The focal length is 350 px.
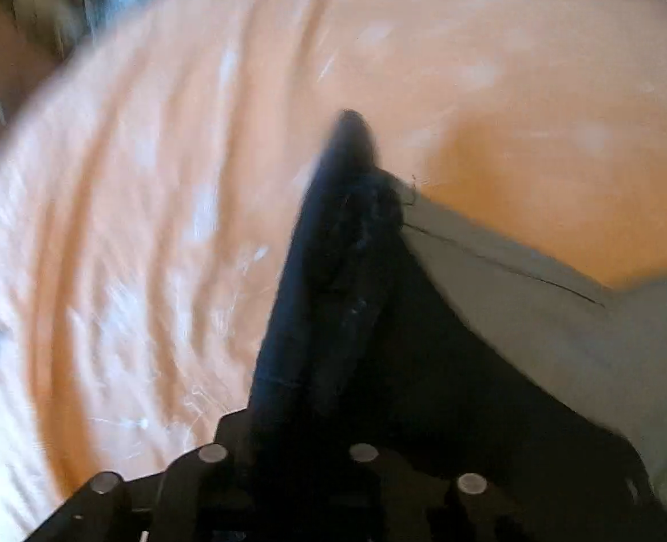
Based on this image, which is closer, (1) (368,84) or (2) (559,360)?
(2) (559,360)

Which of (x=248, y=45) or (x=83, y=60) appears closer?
(x=248, y=45)

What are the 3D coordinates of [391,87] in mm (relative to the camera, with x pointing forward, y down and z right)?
(214, -123, 42)

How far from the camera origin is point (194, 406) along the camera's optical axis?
0.510 feet

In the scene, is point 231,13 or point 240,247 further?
point 231,13

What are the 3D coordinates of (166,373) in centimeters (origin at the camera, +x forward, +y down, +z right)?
(16.2, 5.2, -8.6)

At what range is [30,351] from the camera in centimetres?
17.7

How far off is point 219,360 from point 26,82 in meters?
1.139

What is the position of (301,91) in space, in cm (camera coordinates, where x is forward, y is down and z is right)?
(22.2, -12.4, -1.8)

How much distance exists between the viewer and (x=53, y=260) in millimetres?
202

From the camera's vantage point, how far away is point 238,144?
21.0 centimetres

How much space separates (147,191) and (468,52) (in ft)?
0.845

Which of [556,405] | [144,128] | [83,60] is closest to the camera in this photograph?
[556,405]

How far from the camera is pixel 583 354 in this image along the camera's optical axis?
13.8 cm

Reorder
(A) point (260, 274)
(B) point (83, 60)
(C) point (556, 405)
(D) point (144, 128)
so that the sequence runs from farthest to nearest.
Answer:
(B) point (83, 60) > (D) point (144, 128) > (A) point (260, 274) > (C) point (556, 405)

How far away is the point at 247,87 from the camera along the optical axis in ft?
0.763

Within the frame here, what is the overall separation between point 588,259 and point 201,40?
359 mm

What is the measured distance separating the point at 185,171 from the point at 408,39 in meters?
0.199

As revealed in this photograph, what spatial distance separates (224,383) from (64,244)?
17.1 cm

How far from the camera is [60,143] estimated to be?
0.847 ft

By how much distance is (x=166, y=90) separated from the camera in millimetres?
250

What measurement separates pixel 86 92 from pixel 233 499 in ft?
1.379

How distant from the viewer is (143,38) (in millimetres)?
310
